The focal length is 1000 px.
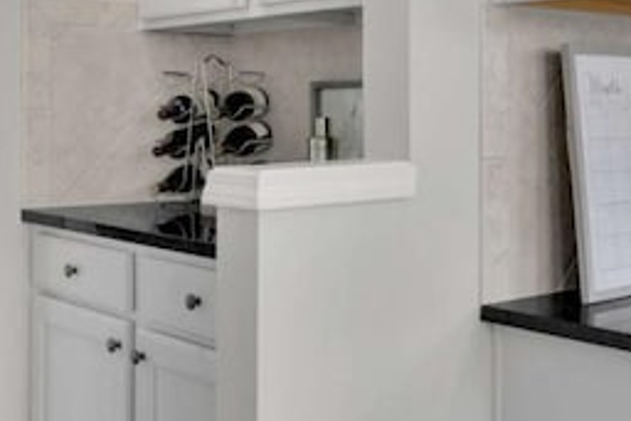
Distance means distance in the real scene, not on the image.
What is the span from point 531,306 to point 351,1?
2.50 feet

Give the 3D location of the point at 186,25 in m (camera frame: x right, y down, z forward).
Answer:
(-0.35, -0.50, 2.71)

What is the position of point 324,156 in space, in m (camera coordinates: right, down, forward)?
(0.02, -0.14, 2.53)

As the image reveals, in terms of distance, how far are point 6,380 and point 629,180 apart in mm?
1650

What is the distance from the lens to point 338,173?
1.69m

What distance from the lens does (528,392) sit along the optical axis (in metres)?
1.92

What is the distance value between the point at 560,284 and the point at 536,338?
228 mm

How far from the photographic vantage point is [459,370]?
6.34ft

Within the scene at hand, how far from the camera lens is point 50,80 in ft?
8.70

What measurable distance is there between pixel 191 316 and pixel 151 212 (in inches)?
21.9

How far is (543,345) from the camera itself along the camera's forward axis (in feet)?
6.16

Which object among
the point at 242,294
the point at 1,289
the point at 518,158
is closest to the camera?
the point at 242,294

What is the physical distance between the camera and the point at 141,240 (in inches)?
88.4

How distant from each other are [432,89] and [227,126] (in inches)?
51.4

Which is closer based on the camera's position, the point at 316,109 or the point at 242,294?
the point at 242,294

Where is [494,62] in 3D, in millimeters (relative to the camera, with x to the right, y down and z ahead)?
(349, -289, 1919)

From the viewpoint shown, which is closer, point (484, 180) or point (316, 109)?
point (484, 180)

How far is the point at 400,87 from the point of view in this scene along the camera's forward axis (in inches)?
70.7

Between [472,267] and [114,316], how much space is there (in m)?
0.89

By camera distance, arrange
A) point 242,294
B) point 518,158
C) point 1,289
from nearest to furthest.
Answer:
point 242,294, point 518,158, point 1,289

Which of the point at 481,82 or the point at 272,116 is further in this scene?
the point at 272,116

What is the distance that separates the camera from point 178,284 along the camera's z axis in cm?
215

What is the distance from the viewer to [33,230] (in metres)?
2.65
